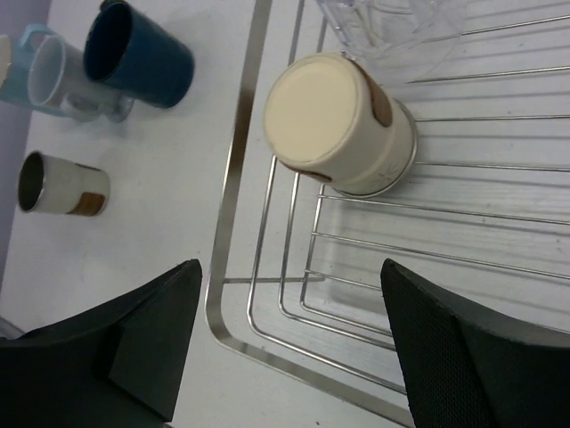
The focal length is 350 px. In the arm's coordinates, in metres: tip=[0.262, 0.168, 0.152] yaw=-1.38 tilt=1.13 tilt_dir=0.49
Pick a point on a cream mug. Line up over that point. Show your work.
Cream mug: pixel (335, 128)
Spot straight below the gripper: (390, 269)
Error right in the image ≈ 0.010 m (as if seen from straight overhead; perspective puts the point's pixel left of the landing spot)
Error up in the image ≈ 0.068 m
Image right, in the arm's axes = (cos(yaw), sin(yaw)) = (cos(-1.38), sin(-1.38)) = (0.190, -0.982)
Image up, in the arm's axes = (-sin(yaw), cos(yaw)) = (0.982, 0.190)
Move = error right · image right + error up · image up = 0.010 · (0.190, -0.982) + 0.068 · (0.982, 0.190) = (0.069, 0.003) m
New position = tip + move = (0.262, 0.168) + (0.069, 0.003) = (0.331, 0.171) m
Length of the move = √(0.069² + 0.003²) = 0.069 m
Already lined up (within 0.02 m)? 0.069 ≥ 0.02, so no
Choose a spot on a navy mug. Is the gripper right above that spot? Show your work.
Navy mug: pixel (131, 55)
Spot straight below the gripper: (390, 269)
Error right in the image ≈ -0.218 m
Error up in the image ≈ 0.210 m
Image right, in the arm's axes = (cos(yaw), sin(yaw)) = (cos(-1.38), sin(-1.38)) = (0.190, -0.982)
Image up, in the arm's axes = (-sin(yaw), cos(yaw)) = (0.982, 0.190)
Move = error right · image right + error up · image up = -0.218 · (0.190, -0.982) + 0.210 · (0.982, 0.190) = (0.165, 0.254) m
New position = tip + move = (0.262, 0.168) + (0.165, 0.254) = (0.427, 0.422) m
Length of the move = √(0.165² + 0.254²) = 0.303 m
Lined up (within 0.02 m)? 0.303 ≥ 0.02, so no
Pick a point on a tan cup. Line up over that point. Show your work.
Tan cup: pixel (56, 186)
Spot straight below the gripper: (390, 269)
Error right in the image ≈ -0.373 m
Error up in the image ≈ 0.101 m
Image right, in the arm's axes = (cos(yaw), sin(yaw)) = (cos(-1.38), sin(-1.38)) = (0.190, -0.982)
Image up, in the arm's axes = (-sin(yaw), cos(yaw)) = (0.982, 0.190)
Move = error right · image right + error up · image up = -0.373 · (0.190, -0.982) + 0.101 · (0.982, 0.190) = (0.028, 0.385) m
New position = tip + move = (0.262, 0.168) + (0.028, 0.385) = (0.290, 0.553) m
Length of the move = √(0.028² + 0.385²) = 0.386 m
Already lined up (within 0.02 m)? 0.386 ≥ 0.02, so no
